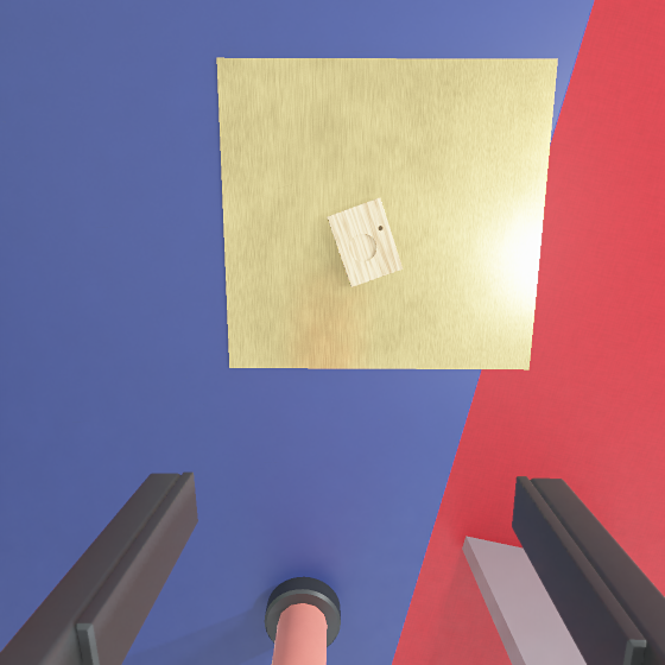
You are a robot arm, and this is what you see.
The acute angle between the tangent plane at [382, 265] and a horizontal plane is 0°.
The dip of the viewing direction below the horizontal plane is 79°.
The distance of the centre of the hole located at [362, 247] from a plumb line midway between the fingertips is 0.06 meters.
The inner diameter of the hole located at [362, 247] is 0.03 meters.
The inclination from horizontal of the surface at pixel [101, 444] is 0°.
